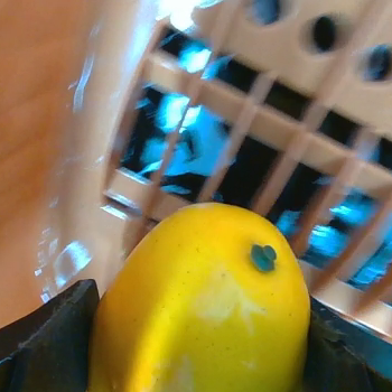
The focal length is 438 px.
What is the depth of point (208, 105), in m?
0.13
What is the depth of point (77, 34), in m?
0.13
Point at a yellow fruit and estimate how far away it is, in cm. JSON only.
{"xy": [201, 336], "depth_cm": 10.4}
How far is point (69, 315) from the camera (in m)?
0.11
